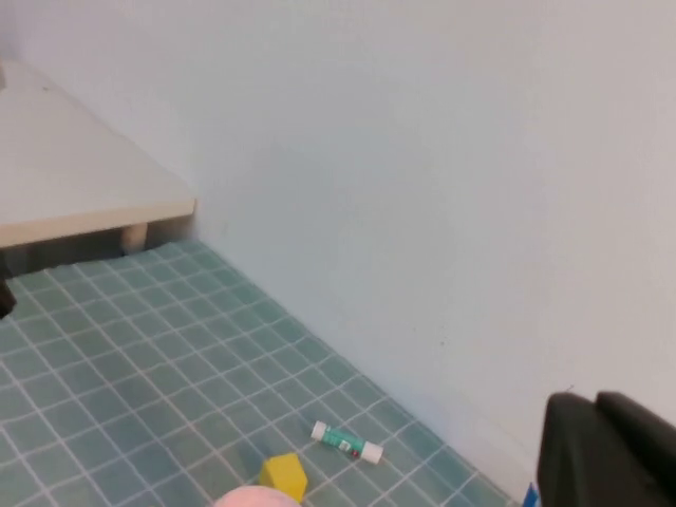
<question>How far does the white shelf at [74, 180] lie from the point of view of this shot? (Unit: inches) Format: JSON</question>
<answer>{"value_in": 38}</answer>
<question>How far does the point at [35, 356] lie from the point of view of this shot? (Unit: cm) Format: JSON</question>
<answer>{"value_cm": 72}</answer>
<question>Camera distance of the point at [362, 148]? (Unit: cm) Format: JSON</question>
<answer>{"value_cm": 79}</answer>
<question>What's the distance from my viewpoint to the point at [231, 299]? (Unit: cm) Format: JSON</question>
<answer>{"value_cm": 92}</answer>
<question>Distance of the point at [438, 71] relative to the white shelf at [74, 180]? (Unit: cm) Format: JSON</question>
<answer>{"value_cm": 58}</answer>
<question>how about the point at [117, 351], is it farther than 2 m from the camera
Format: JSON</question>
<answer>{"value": false}</answer>
